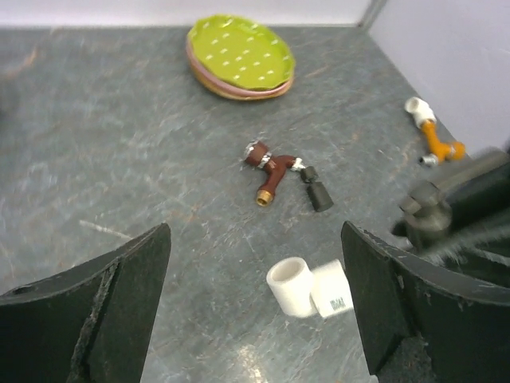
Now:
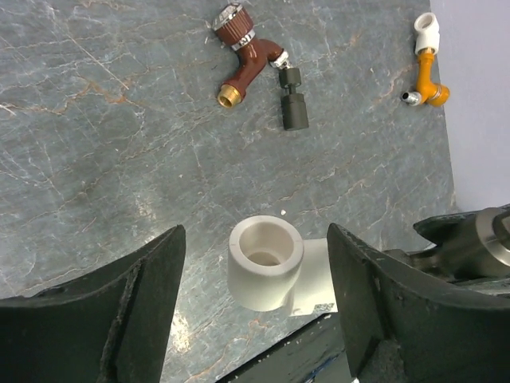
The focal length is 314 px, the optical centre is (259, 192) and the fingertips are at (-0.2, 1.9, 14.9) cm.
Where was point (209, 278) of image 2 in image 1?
[281, 342]
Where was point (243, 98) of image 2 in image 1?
[274, 196]
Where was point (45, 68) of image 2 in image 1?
[147, 210]
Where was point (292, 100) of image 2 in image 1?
[314, 187]
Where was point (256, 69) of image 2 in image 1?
[279, 175]
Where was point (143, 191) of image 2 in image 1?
[215, 275]
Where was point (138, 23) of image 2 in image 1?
[196, 171]
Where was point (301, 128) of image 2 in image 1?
[329, 206]
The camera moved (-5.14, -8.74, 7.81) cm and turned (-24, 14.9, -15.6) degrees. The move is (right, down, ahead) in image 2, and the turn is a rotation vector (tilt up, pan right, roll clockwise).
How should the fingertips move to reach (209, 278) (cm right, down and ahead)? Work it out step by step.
Match in image 1: (281, 342)
Lens distortion: small
Without the rotation = (281, 342) rotated by (24, -14.9, 15.6) degrees = (179, 193)
Shift in y = 193 - 278 = -85 px
Pixels from centre = 193 - 192 = 1 px
Depth = (focal length × move down - pixels from centre × move ahead) / shift = (314 × (-8.74) - 1 × 7.81) / (-85) = (-2744.36 - 7.81) / (-85) = -2752.17 / (-85) = 32.4 cm
Right of the camera = (x - centre x) × depth / focal length = (209 - 259) × 32.4 / 314 = -5.2 cm
Down from the camera = (y - centre y) × depth / focal length = (278 - 192) × 32.4 / 314 = 8.9 cm
From the fingertips = (right, down, depth) - fingertips = (-5.2, 8.9, 32.4) - (-0.2, 1.9, 14.9) = (-5.0, 7.0, 17.5) cm
Between the fingers? no
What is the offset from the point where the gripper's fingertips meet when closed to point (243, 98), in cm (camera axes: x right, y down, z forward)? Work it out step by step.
Match in image 1: (274, 196)
Lens distortion: small
Without the rotation = (274, 196) rotated by (24, -14.9, 15.6) degrees = (207, 49)
Shift in y = 49 - 98 = -49 px
Pixels from centre = 49 - 192 = -143 px
Depth = (focal length × move down - pixels from centre × move ahead) / shift = (314 × (-8.74) - (-143) × 7.81) / (-49) = (-2744.36 - (-1116.83)) / (-49) = -1627.53 / (-49) = 33.2 cm
Right of the camera = (x - centre x) × depth / focal length = (243 - 259) × 33.2 / 314 = -1.7 cm
Down from the camera = (y - centre y) × depth / focal length = (98 - 192) × 33.2 / 314 = -9.9 cm
From the fingertips = (right, down, depth) - fingertips = (-1.7, -9.9, 33.2) - (-0.2, 1.9, 14.9) = (-1.5, -11.8, 18.3) cm
Between the fingers? no
